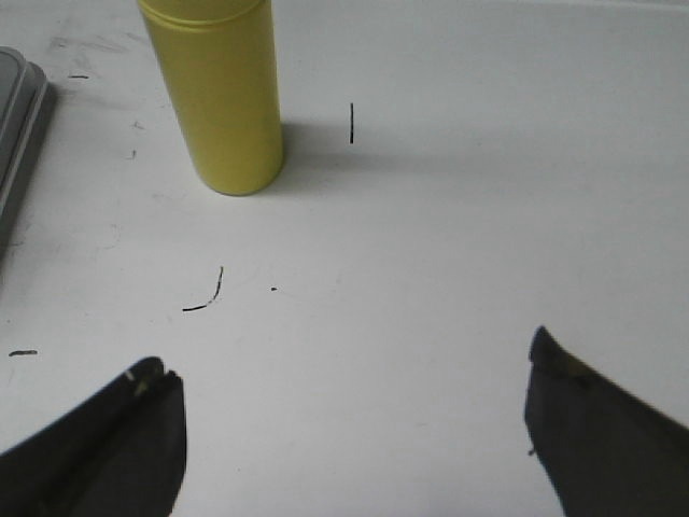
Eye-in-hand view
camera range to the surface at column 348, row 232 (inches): 14.1
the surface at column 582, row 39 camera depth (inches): 17.9
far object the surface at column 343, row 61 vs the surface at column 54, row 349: surface at column 343, row 61
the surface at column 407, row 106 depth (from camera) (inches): 16.2
